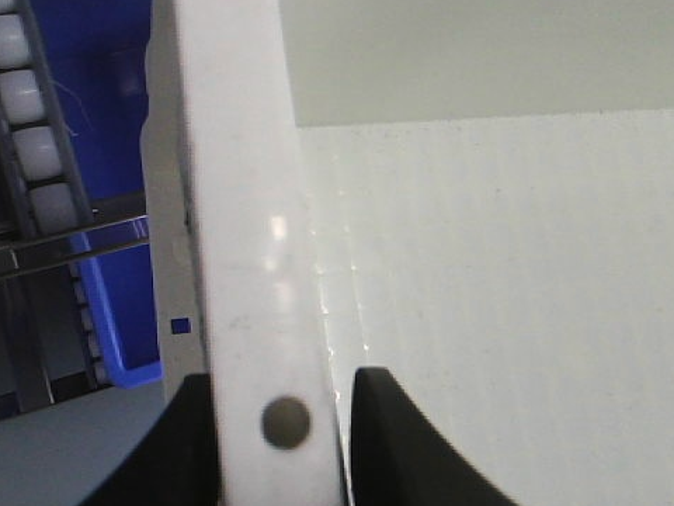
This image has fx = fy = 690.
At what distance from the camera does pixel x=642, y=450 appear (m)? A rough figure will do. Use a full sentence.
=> Relative to the camera, pixel x=642, y=450 sits at a depth of 0.33 meters.
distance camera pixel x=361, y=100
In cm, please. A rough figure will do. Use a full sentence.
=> Looking through the camera, pixel x=361, y=100 is about 31 centimeters away.
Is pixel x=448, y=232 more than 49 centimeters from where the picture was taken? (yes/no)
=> No.
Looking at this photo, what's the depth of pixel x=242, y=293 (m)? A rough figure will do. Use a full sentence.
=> Relative to the camera, pixel x=242, y=293 sits at a depth of 0.09 meters.
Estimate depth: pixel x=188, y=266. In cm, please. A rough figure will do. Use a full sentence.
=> Relative to the camera, pixel x=188, y=266 sits at a depth of 21 centimeters.
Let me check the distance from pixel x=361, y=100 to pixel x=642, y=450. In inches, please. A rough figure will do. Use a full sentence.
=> Measured point to point, pixel x=361, y=100 and pixel x=642, y=450 are 8 inches apart.
